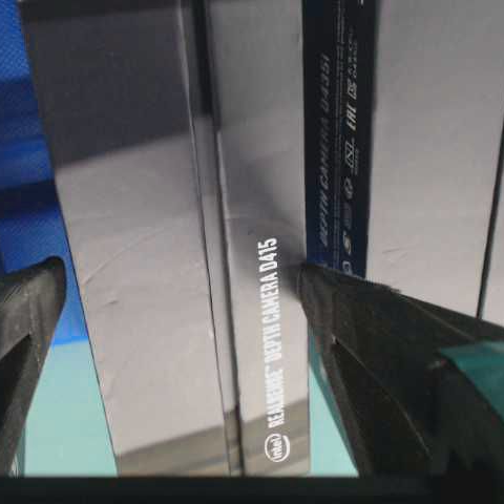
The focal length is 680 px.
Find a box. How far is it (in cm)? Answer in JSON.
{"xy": [255, 36], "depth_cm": 13.2}
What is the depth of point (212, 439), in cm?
18.5
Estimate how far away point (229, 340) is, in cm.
16.9
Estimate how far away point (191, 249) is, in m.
0.15
